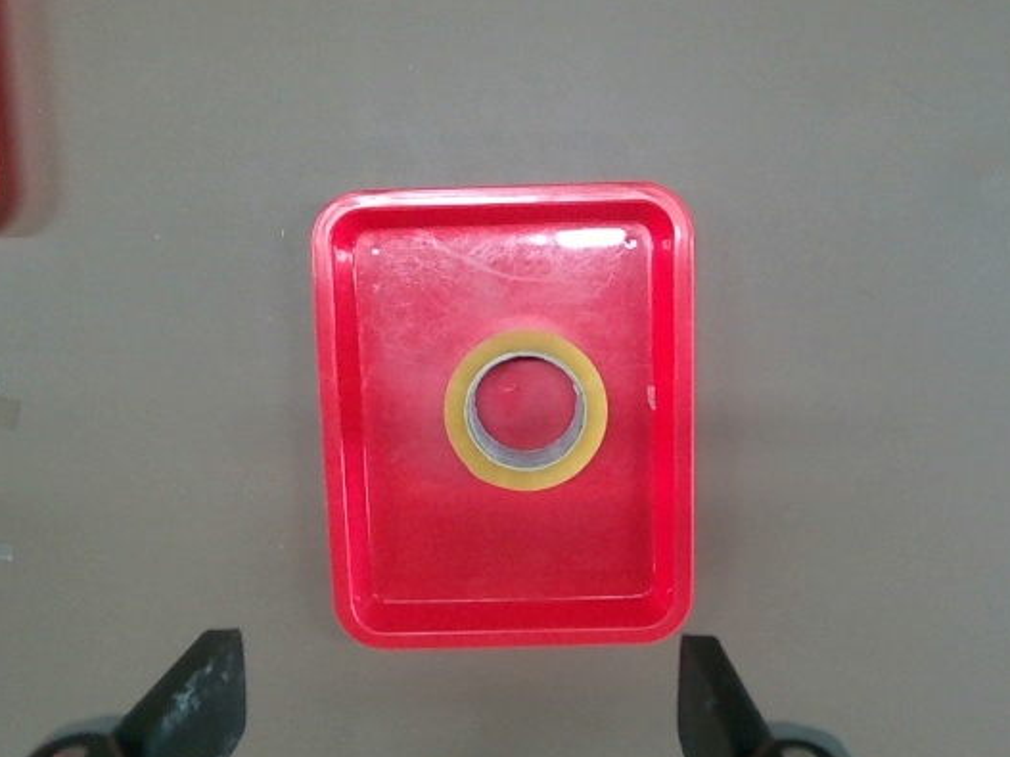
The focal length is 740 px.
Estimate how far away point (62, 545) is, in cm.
57.5
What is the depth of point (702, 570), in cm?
57.1
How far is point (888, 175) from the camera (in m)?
0.53
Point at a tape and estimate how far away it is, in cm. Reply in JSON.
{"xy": [506, 466], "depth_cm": 51.1}
